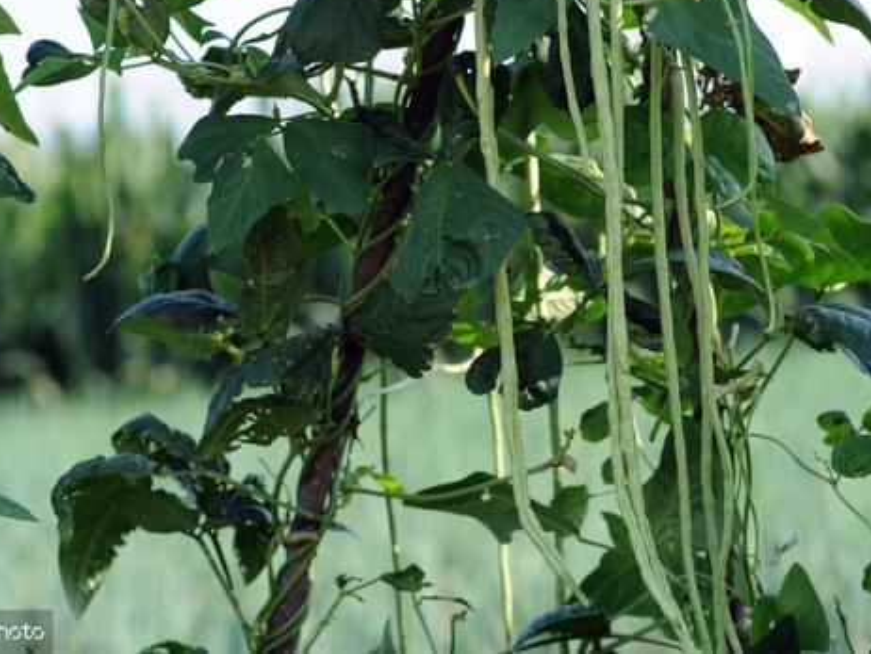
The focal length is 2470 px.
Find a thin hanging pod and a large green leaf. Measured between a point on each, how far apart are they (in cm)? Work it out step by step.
Thin hanging pod: at (502, 277), depth: about 161.8 cm
Large green leaf: at (487, 506), depth: about 191.6 cm
Gap in the image plane: about 18.1 cm
Depth gap = 191.6 - 161.8 = 29.8 cm
Distance = sqrt(gap in the image plane^2 + depth gap^2) = sqrt(18.1^2 + 29.8^2) = 34.9 cm
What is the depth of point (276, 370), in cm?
179.7
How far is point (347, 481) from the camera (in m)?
1.95
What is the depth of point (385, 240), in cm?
187.2
